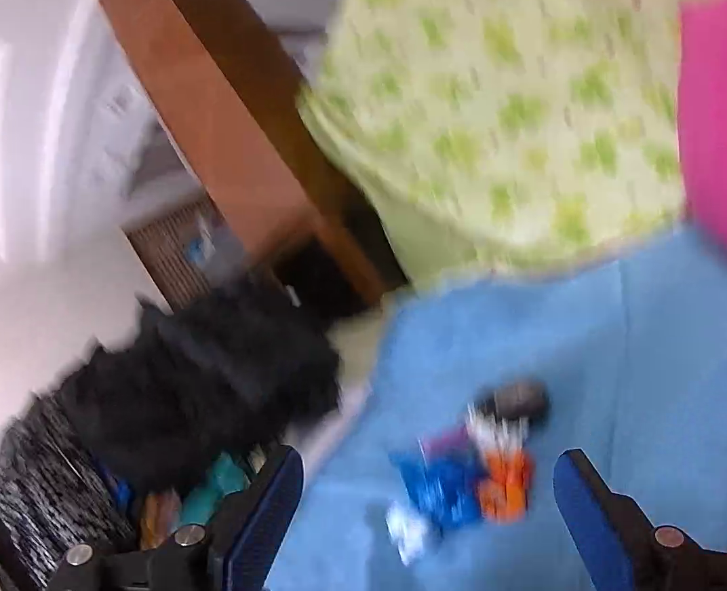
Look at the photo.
whats closer to the camera the surface at (x=131, y=193) or the surface at (x=534, y=3)
the surface at (x=534, y=3)
For this image, determine the depth of the surface at (x=395, y=152). Write numbers in words.
one hundred twelve centimetres
How far is the surface at (x=167, y=25) from me, looking through this camera? Write numbers in words.
one hundred thirteen centimetres
What is the depth value of the surface at (x=323, y=214)? Write numbers in words.
one hundred seventeen centimetres
I want to know how far the surface at (x=167, y=25) is from the surface at (x=534, y=3). Write numbers in words.
one hundred eighteen centimetres
Where along the depth axis is the surface at (x=79, y=460), counting from the camera? Write numbers in words.
sixty-four centimetres
What's the camera's distance to the surface at (x=224, y=423)? Write numbers in words.
seventy-nine centimetres
